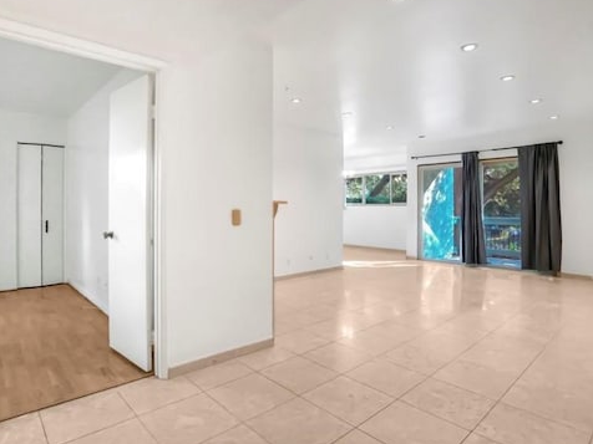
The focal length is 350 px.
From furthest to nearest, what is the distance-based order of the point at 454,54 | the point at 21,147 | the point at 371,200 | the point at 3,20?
the point at 371,200 → the point at 21,147 → the point at 454,54 → the point at 3,20

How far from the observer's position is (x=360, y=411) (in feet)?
7.20

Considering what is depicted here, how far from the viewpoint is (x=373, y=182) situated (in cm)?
1038

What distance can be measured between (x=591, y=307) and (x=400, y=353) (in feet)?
10.5

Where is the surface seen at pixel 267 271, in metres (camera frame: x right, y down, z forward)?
(-0.27, 0.43, 3.12)

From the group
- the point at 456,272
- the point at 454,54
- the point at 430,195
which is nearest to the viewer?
the point at 454,54

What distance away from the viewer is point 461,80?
159 inches

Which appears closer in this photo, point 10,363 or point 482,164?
point 10,363

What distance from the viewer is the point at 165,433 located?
1924mm

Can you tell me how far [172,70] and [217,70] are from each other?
0.37 metres

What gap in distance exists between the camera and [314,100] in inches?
187

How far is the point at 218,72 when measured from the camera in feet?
8.92

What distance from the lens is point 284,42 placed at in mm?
3028

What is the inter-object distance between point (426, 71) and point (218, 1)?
8.97 feet

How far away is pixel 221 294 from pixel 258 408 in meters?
0.91

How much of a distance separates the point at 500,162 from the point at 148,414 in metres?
7.57

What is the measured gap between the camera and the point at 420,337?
3444mm

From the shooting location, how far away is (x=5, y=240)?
4.93 metres

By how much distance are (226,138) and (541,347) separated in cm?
328

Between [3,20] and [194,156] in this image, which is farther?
[194,156]

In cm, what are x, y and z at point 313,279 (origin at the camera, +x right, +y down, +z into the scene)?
(27, 97, 613)

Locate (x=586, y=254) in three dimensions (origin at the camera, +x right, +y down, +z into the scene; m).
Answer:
(4.93, 0.54, 6.36)

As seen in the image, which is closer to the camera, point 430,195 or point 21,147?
point 21,147
